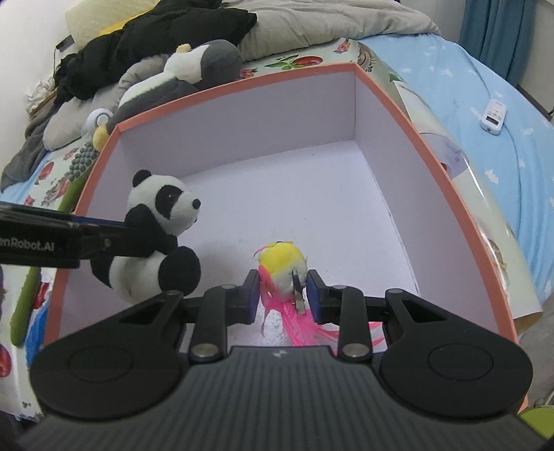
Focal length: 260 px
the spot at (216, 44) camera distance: 39 centimetres.
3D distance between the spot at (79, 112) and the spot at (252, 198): 66 centimetres.
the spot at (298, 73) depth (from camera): 26 centimetres.
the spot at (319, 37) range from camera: 54 centimetres.
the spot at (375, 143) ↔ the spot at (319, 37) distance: 46 centimetres.
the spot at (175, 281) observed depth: 16 centimetres.
